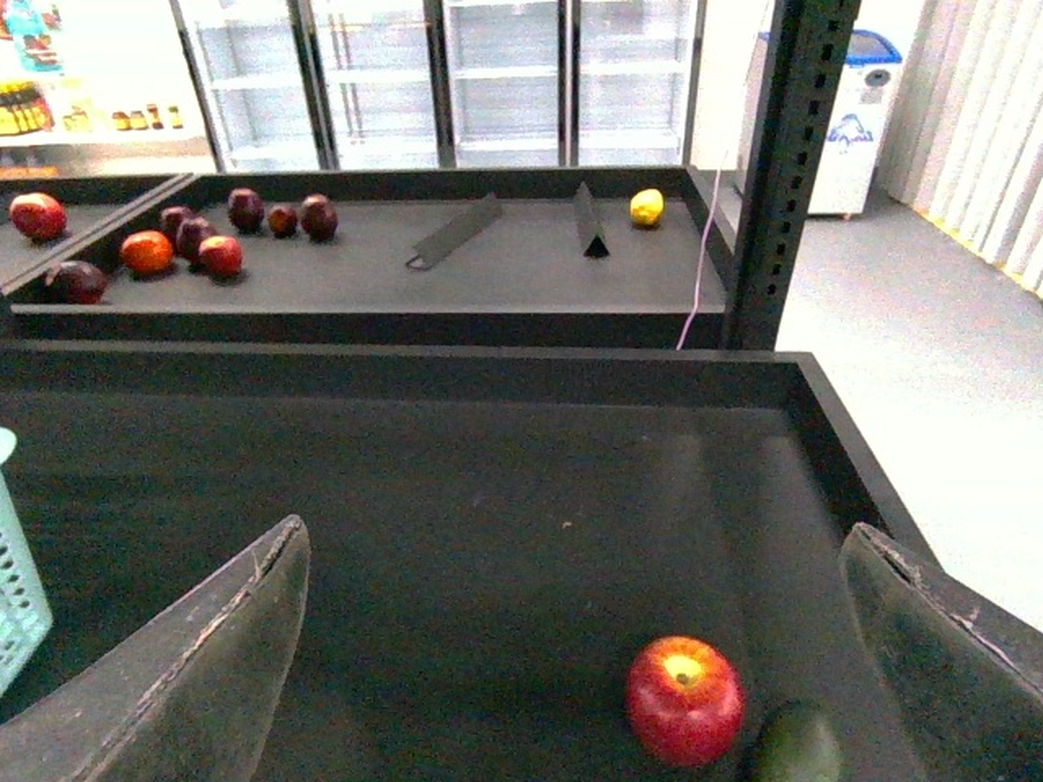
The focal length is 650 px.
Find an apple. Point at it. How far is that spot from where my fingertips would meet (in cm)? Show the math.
Where the fingertips would meet: at (573, 544), depth ≈ 10.0 cm
Apple: at (685, 699), depth ≈ 43.1 cm
Ahead = object depth - fingertip depth = 43.1 - 10.0 = 33.1 cm
Right of the fingertips ≈ 10.1 cm
Down from the fingertips ≈ 17.9 cm
Total distance = √(ahead² + right² + down²) = √(33.1² + 10.1² + 17.9²) = 39.0 cm
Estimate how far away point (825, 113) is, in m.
0.640
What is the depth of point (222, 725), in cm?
7.6
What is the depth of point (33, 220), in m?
1.395
